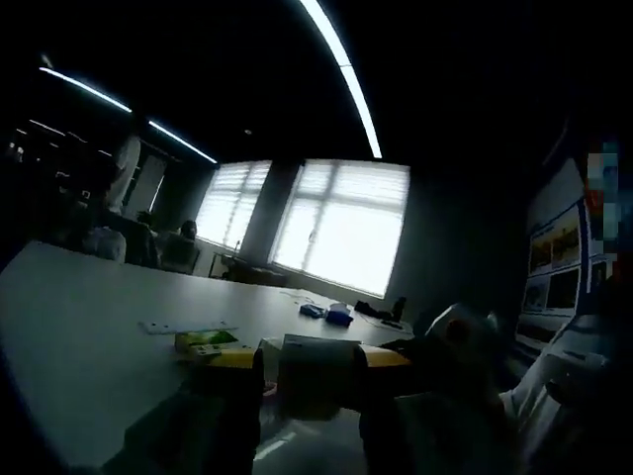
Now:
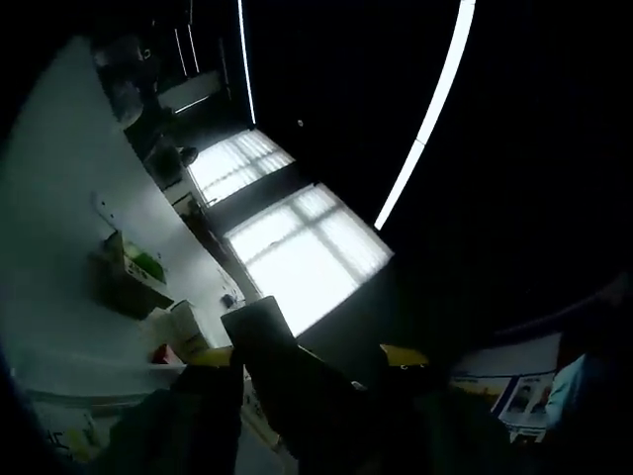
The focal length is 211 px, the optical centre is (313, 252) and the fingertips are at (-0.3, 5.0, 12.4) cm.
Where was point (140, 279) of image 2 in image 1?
[218, 351]
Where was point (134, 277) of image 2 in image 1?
[209, 354]
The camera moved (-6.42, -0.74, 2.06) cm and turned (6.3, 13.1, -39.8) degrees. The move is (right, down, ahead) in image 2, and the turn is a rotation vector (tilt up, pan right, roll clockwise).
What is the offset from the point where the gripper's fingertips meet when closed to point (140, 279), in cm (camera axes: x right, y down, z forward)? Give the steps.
Match in image 1: (218, 351)
Lens distortion: too large to triangulate
Depth ≈ 20.3 cm
Right of the camera ≈ -22.3 cm
Down from the camera ≈ 3.5 cm
From the fingertips = (right, down, depth) - fingertips = (-22.3, 3.5, 20.3) - (-0.3, 5.0, 12.4) = (-22.0, -1.5, 7.9) cm
Would the fingertips close on that exact spot? no
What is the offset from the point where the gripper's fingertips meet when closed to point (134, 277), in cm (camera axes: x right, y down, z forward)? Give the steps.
Match in image 1: (209, 354)
Lens distortion: too large to triangulate
Depth ≈ 18.8 cm
Right of the camera ≈ -22.1 cm
Down from the camera ≈ 3.1 cm
From the fingertips = (right, down, depth) - fingertips = (-22.1, 3.1, 18.8) - (-0.3, 5.0, 12.4) = (-21.8, -1.9, 6.4) cm
Would the fingertips close on that exact spot? no
